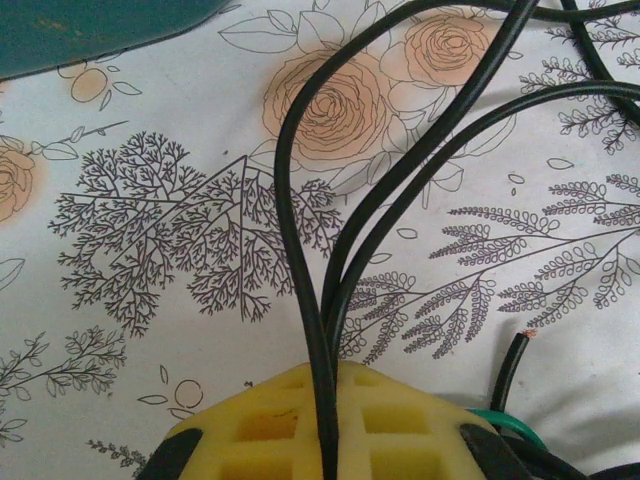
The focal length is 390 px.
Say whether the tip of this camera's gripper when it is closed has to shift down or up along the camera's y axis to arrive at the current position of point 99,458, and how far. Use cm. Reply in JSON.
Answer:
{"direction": "down", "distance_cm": 2.1}

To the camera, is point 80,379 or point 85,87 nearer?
point 80,379

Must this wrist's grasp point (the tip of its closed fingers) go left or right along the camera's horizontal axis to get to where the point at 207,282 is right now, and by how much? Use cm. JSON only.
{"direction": "left", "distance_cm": 3.4}

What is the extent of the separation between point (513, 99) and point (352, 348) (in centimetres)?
8.6

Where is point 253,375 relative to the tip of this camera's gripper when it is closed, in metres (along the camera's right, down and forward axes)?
(-0.020, 0.001, 0.007)

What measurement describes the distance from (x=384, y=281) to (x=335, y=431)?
4.9 centimetres

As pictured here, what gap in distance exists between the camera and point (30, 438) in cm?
10.1

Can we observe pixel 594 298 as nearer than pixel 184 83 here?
Yes

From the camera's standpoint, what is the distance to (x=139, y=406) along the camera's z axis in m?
0.101

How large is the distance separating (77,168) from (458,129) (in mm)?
115

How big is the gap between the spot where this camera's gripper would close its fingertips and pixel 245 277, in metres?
0.036

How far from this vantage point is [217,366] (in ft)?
0.335

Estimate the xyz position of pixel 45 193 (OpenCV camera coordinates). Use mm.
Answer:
(-84, -14, 117)

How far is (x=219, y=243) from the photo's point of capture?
0.360ft

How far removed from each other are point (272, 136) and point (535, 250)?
8.1cm

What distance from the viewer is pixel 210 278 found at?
108 mm

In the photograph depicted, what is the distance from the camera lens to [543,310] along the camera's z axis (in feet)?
0.328

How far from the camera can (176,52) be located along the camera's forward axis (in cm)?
12.6

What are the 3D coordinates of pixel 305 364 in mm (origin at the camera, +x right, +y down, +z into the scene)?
(-4, 28, 89)

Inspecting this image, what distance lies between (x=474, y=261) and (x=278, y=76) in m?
0.081

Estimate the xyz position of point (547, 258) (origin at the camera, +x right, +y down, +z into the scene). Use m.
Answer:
(0.060, 0.005, 0.103)

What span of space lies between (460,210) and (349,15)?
0.073m

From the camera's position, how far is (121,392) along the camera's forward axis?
10.2 centimetres

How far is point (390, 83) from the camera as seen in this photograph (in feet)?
0.387

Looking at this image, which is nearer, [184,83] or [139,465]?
[139,465]
